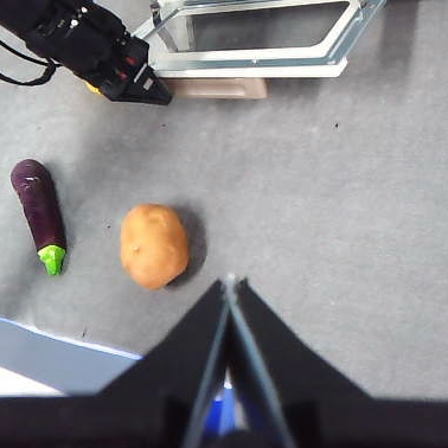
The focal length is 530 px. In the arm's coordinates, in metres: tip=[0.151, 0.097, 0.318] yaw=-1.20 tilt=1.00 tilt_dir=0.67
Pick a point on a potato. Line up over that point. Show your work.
Potato: pixel (155, 245)
Going straight down, the gripper lands at: (419, 442)
Error right in the image ≈ -0.199 m
Error up in the image ≈ 0.166 m
Image right, in the arm's axes = (cos(yaw), sin(yaw)) = (cos(-1.20), sin(-1.20)) = (0.362, -0.932)
Image up, in the arm's axes = (-sin(yaw), cos(yaw)) = (0.932, 0.362)
Move = error right · image right + error up · image up = -0.199 · (0.362, -0.932) + 0.166 · (0.932, 0.362) = (0.083, 0.246) m
New position = tip + move = (0.151, 0.097) + (0.083, 0.246) = (0.234, 0.343) m
Distance to move = √(0.083² + 0.246²) = 0.260 m
Already lined up (within 0.02 m)? 0.260 ≥ 0.02, so no
